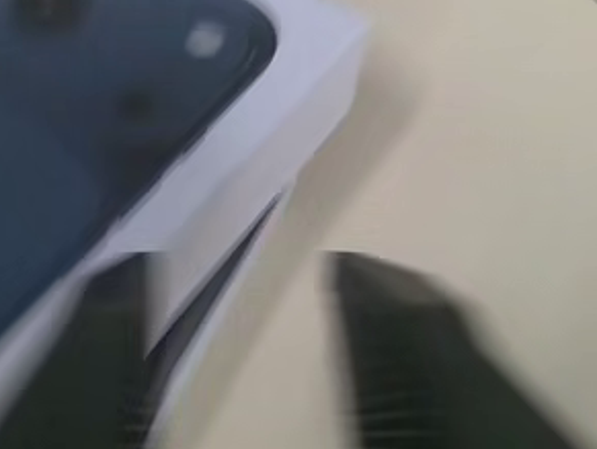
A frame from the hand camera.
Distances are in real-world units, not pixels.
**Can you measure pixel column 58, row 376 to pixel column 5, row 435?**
0.007 m

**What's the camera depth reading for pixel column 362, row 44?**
0.144 m

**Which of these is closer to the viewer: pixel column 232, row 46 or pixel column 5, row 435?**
pixel column 5, row 435

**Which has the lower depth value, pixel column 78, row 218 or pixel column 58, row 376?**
pixel column 58, row 376

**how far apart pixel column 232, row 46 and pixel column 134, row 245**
0.041 m

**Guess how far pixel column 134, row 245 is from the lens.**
0.115 m

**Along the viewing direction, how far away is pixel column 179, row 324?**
0.129 m

